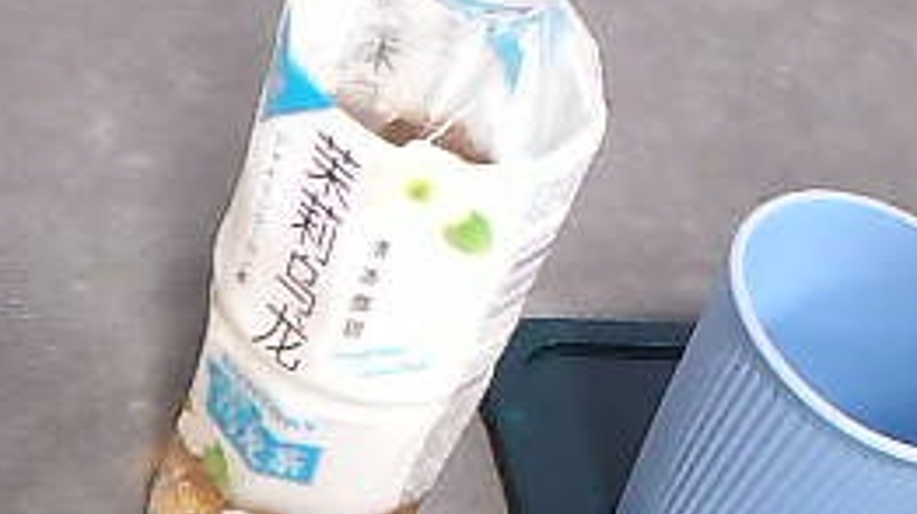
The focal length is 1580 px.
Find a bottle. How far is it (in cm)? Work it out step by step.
Position in the image: (428, 134)
Edge pixels: (240, 183), (536, 268)
Apparent span = sqrt((536 - 240)**2 + (268 - 183)**2) = 308 px
True span ~ 5.8 cm
Distance from the camera = focal length * true span / apparent span = 1580 * 5.8 / 308 = 29.8 cm
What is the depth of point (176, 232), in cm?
46.0
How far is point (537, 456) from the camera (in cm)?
45.1
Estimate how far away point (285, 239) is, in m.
0.297
